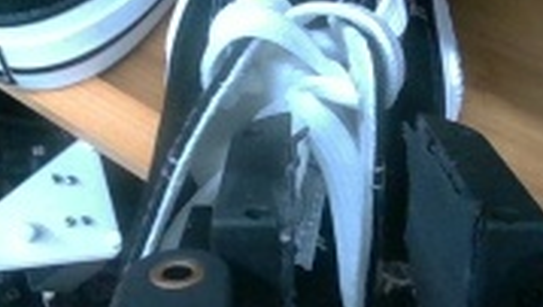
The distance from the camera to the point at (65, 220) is 26.4 centimetres.
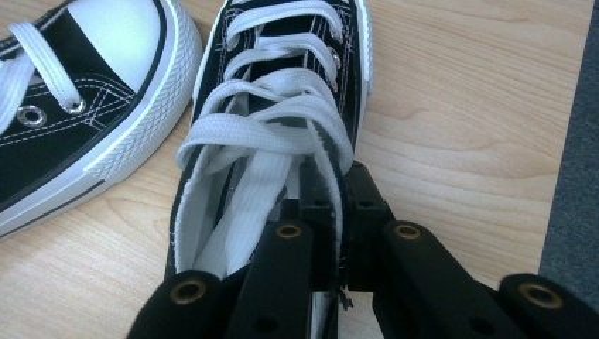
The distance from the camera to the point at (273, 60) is 14.5 centimetres.
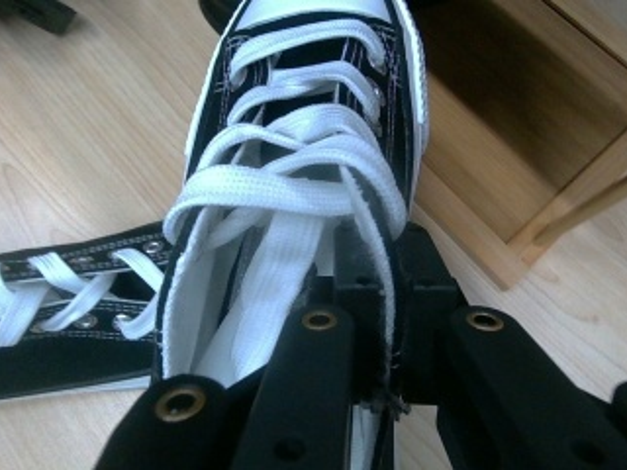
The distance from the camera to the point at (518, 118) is 30.0 centimetres.
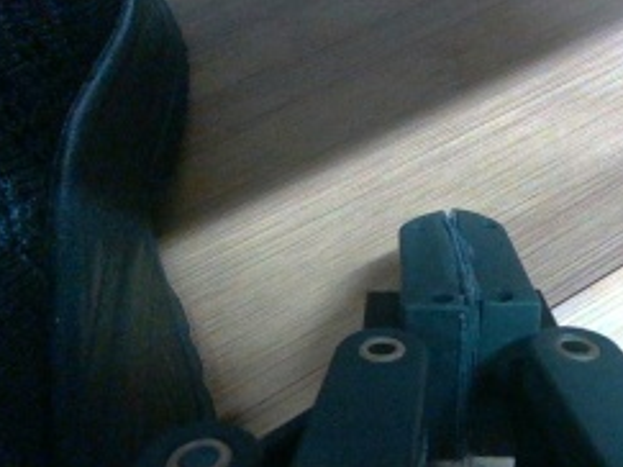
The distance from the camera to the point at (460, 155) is 13.1 centimetres.
